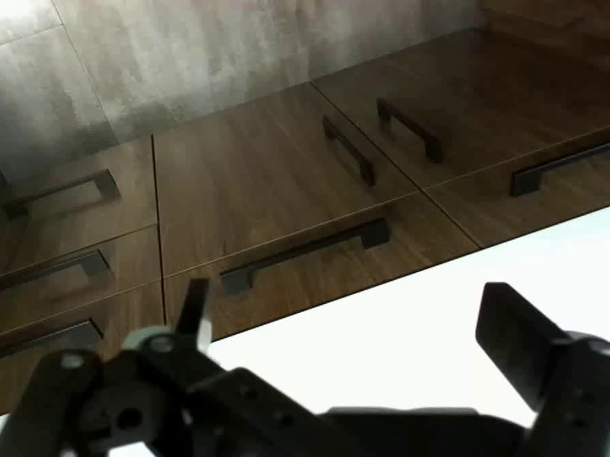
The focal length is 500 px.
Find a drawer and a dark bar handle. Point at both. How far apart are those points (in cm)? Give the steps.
Drawer: pixel (331, 267), depth ≈ 62.6 cm
Dark bar handle: pixel (373, 232), depth ≈ 63.4 cm
Offset across the image ≈ 7.1 cm
Depth offset = 63.4 − 62.6 = 0.8 cm
Distance = √(offset across the image² + depth offset²) = √(7.1² + 0.8²) = 7.1 cm
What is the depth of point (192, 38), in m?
1.183
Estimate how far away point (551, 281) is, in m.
0.529
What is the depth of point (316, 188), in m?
0.789
